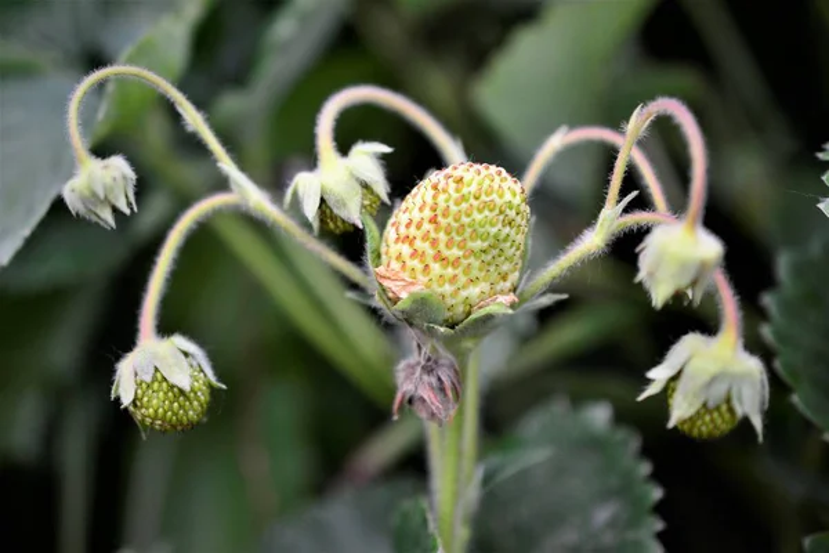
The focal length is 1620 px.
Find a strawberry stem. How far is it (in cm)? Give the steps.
Pixel: (390, 105)
Endpoints: (321, 109), (456, 140)
Apparent size = √((456 - 321)² + (140 - 109)²) = 139 px
Actual size ≈ 2.0 cm
Depth = focal length × actual size / apparent size = 1620 × 2.0 / 139 = 23.3 cm
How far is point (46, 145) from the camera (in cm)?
28.5
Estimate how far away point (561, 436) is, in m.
0.284
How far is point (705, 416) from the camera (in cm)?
21.9
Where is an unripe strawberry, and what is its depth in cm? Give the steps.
Pixel: (458, 238)
Endpoints: (393, 300), (517, 180)
Apparent size = √((517 - 393)² + (300 - 180)²) = 173 px
Actual size ≈ 2.3 cm
Depth = focal length × actual size / apparent size = 1620 × 2.3 / 173 = 21.5 cm
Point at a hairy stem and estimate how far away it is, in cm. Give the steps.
Pixel: (218, 154)
Endpoints: (89, 76), (370, 284)
Apparent size = √((370 - 89)² + (284 - 76)²) = 350 px
Actual size ≈ 4.9 cm
Depth = focal length × actual size / apparent size = 1620 × 4.9 / 350 = 22.7 cm
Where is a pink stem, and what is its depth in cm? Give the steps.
Pixel: (692, 151)
Endpoints: (672, 98), (701, 219)
Apparent size = √((701 - 672)² + (219 - 98)²) = 124 px
Actual size ≈ 1.5 cm
Depth = focal length × actual size / apparent size = 1620 × 1.5 / 124 = 19.6 cm
